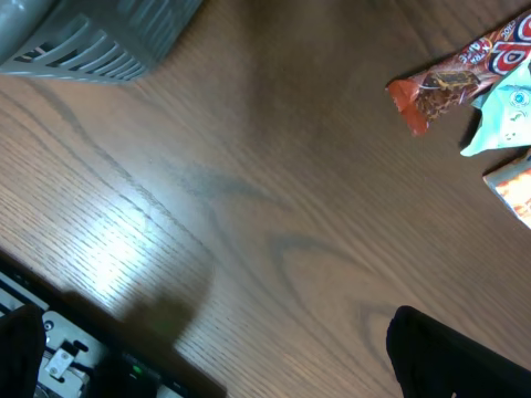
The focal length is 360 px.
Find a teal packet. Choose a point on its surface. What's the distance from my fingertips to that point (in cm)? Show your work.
Where the fingertips would meet: at (211, 326), depth ≈ 9.5 cm
Teal packet: at (523, 110), depth ≈ 28.1 cm
Ahead = object depth − fingertip depth = 28.1 − 9.5 = 18.6 cm
Right of the fingertips ≈ 24.5 cm
Down from the fingertips ≈ -10.5 cm
Straight-line distance = √(ahead² + right² + down²) = √(18.6² + 24.5² + (-10.5)²) = 32.5 cm
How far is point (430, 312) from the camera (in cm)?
35.2
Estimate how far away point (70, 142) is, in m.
0.33
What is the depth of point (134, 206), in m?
0.34
